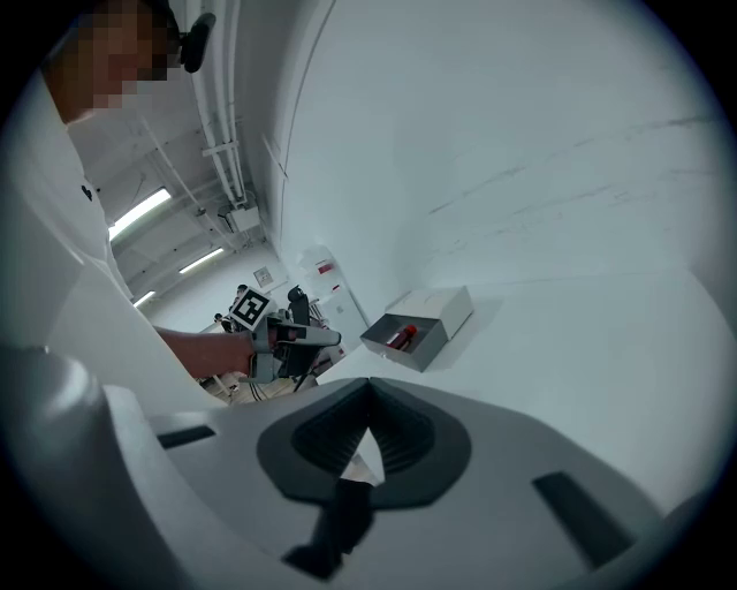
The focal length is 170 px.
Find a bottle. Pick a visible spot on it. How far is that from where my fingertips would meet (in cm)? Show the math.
Where the fingertips would meet: pixel (357, 376), depth ≈ 10.7 cm
Bottle: pixel (400, 341), depth ≈ 43.3 cm
Ahead = object depth - fingertip depth = 43.3 - 10.7 = 32.6 cm
Right of the fingertips ≈ 8.9 cm
Down from the fingertips ≈ 6.9 cm
Distance = √(ahead² + right² + down²) = √(32.6² + 8.9² + 6.9²) = 34.5 cm
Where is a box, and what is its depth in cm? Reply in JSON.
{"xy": [435, 312], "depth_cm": 40.3}
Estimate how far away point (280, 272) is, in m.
4.503
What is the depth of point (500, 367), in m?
0.248
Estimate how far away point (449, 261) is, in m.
0.595
